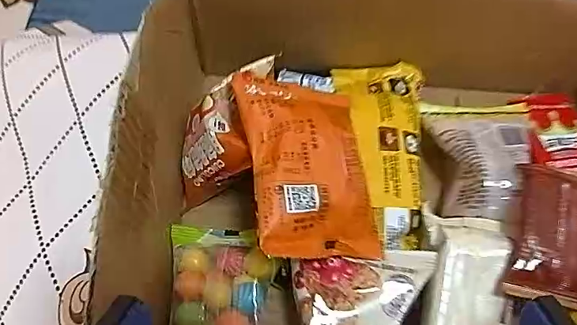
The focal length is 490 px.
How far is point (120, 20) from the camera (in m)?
0.776
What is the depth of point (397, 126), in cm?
27.5
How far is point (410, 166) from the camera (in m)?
0.264
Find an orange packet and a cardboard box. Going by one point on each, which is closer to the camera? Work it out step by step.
Orange packet: at (305, 154), depth ≈ 22.1 cm
Cardboard box: at (480, 39), depth ≈ 29.0 cm
Compare the depths: 22.1 < 29.0
Closer to the camera: orange packet
